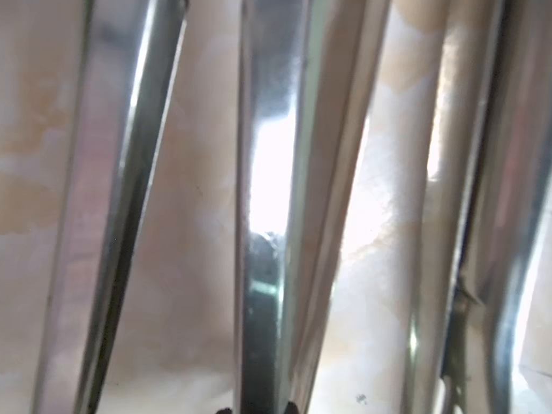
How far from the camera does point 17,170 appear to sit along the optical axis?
83 mm

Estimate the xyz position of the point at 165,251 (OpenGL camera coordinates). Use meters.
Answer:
(-0.030, -0.011, -0.093)

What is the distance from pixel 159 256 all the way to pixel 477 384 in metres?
0.097

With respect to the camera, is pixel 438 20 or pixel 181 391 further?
pixel 181 391

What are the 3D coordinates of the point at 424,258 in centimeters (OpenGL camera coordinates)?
(4.1, -1.4, -10.2)

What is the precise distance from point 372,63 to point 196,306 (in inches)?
2.89

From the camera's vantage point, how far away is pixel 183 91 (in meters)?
0.082

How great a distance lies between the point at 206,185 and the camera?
3.52 inches

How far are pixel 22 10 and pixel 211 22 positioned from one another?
0.131 ft

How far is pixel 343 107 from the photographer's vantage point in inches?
3.41

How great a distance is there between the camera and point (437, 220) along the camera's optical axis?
9.9 cm

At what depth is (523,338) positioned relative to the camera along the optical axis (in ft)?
0.375

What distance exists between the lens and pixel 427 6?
0.273 ft

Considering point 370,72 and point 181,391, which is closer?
point 370,72

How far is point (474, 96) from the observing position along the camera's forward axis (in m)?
0.091

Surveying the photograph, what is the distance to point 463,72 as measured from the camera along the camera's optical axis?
0.292ft

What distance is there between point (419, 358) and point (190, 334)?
70 millimetres

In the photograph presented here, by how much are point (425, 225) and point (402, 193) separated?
0.037 ft

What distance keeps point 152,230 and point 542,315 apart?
0.384 ft

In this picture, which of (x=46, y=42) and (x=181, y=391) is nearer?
(x=46, y=42)

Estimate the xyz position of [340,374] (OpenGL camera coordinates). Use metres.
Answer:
(0.020, -0.049, -0.111)
